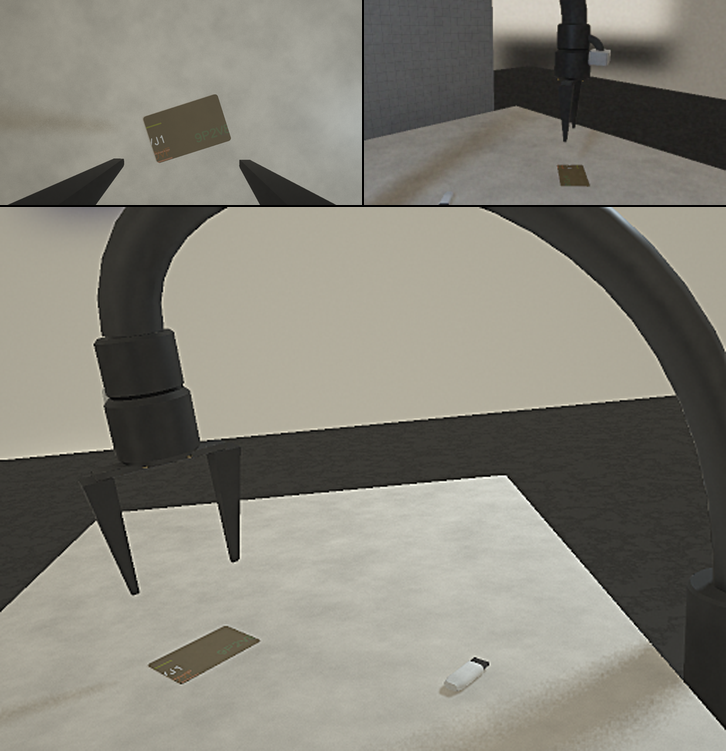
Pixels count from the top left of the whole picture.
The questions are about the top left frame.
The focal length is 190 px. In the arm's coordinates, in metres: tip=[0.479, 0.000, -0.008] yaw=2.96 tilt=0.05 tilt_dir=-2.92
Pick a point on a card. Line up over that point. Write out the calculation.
Card: at (187, 128)
Spot straight below the gripper: (181, 138)
Error right in the image ≈ 0.007 m
Error up in the image ≈ 0.010 m
Image right, in the arm's axes = (cos(yaw), sin(yaw)) = (cos(2.96), sin(2.96)) = (-0.984, 0.181)
Image up, in the arm's axes = (-sin(yaw), cos(yaw)) = (-0.181, -0.984)
Move = error right × image right + error up × image up = 0.007 × (-0.984, 0.181) + 0.010 × (-0.181, -0.984) = (-0.009, -0.009) m
Goal = tip + move = (0.479, 0.000) + (-0.009, -0.009) = (0.470, -0.009) m
Distance to move = √((-0.009)² + (-0.009)²) = 0.013 m
Lined up before the move (within 0.02 m)? 0.013 < 0.02, so yes
